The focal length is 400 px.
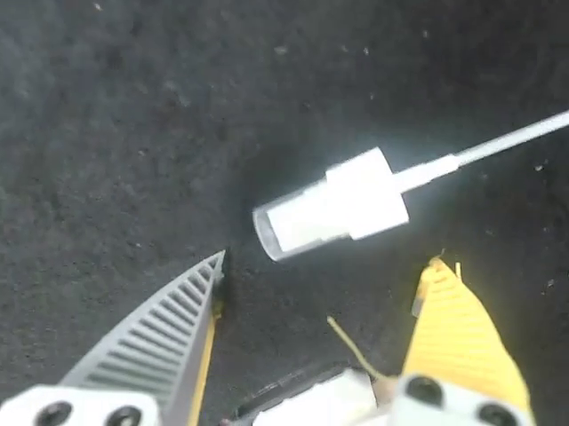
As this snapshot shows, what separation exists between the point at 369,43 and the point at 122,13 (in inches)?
2.78

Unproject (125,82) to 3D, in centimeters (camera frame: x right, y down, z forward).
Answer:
(-4.7, -3.8, 12.0)

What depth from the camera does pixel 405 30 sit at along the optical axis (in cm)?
11.8

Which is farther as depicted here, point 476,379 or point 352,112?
point 352,112

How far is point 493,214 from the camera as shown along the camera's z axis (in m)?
0.145

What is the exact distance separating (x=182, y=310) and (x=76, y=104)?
70mm

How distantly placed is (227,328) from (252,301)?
0.017 m

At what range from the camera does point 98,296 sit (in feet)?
0.495

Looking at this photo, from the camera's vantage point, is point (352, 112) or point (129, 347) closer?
point (129, 347)

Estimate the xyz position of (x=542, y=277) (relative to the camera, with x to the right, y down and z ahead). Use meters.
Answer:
(0.102, 0.026, 0.158)

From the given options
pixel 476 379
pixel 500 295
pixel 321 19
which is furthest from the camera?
pixel 500 295

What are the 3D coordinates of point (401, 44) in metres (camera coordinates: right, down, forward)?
(0.035, -0.050, 0.120)

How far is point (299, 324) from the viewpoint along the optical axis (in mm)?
161

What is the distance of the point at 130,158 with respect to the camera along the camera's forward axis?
0.424 ft

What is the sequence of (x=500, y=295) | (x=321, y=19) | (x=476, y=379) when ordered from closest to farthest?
1. (x=476, y=379)
2. (x=321, y=19)
3. (x=500, y=295)

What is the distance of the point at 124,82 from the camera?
0.392ft

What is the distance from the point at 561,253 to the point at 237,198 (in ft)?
0.409

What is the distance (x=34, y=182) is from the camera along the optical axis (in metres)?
0.131

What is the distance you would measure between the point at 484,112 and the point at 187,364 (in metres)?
0.115

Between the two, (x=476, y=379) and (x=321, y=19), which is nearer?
(x=476, y=379)

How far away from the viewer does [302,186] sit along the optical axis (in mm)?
136

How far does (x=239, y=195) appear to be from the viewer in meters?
0.137

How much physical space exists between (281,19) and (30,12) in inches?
2.73
